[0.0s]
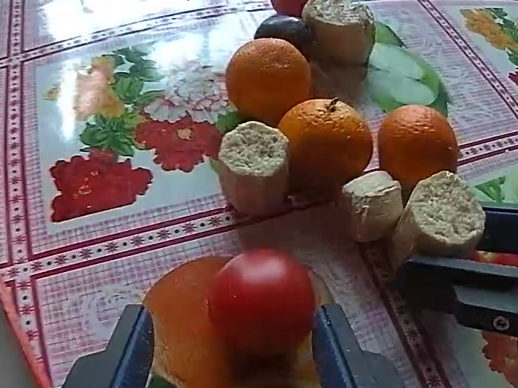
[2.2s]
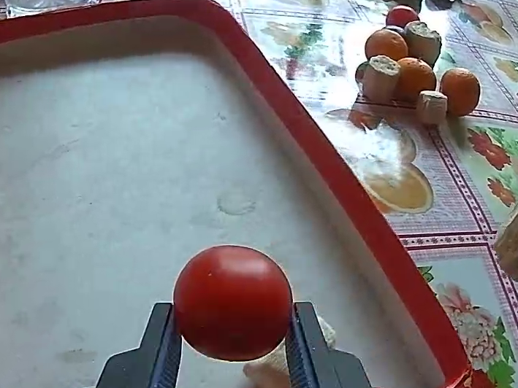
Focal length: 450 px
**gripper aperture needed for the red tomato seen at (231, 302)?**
~0.030 meters

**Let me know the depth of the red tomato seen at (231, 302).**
~0.106 meters

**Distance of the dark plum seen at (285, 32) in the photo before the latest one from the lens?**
~0.191 meters

